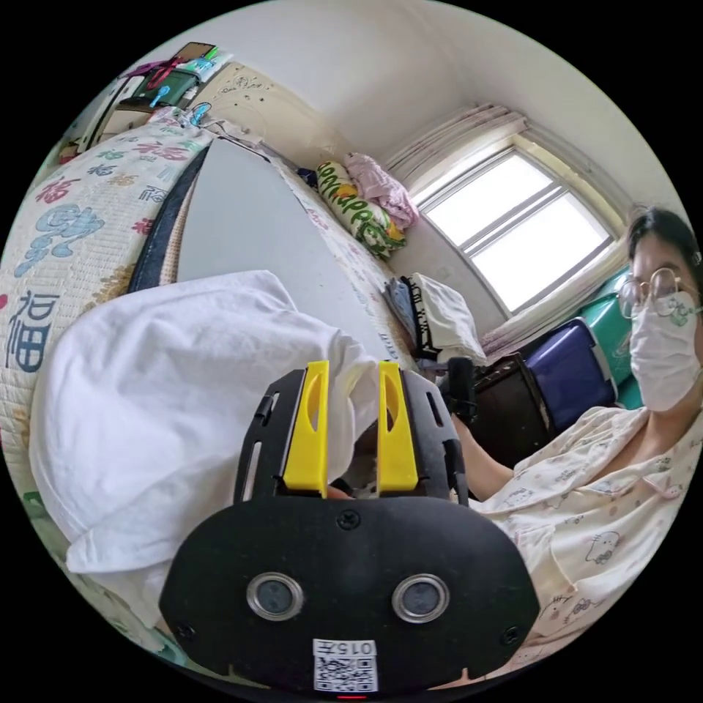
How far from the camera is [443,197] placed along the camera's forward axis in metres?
2.251

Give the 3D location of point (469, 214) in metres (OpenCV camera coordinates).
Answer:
(1.546, -1.920, 2.090)

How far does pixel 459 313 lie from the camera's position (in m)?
1.100

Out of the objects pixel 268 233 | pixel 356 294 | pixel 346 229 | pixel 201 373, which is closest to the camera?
pixel 201 373

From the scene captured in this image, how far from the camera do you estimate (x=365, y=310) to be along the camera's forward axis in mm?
840

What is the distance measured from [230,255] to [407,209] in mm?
2222

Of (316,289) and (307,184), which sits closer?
(316,289)

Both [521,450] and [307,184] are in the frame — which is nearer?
[521,450]

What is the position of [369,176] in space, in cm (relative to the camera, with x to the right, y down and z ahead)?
(16.0, -187.6, 163.8)

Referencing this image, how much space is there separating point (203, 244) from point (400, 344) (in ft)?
2.834

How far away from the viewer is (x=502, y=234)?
1.835 metres

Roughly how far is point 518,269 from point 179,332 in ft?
9.324

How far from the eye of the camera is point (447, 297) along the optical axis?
1132mm

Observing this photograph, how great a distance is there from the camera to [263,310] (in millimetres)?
339

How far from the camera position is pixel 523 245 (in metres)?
1.736

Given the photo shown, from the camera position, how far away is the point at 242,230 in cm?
45.8

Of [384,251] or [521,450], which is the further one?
[384,251]

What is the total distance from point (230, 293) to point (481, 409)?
4.359ft

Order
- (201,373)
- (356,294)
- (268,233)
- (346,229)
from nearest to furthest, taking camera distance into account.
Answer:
(201,373)
(268,233)
(356,294)
(346,229)

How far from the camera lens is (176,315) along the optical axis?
23.5 centimetres

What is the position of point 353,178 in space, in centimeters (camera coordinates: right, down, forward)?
(-0.7, -203.5, 180.5)

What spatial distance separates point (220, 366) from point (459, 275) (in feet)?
7.645

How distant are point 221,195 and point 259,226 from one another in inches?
7.36
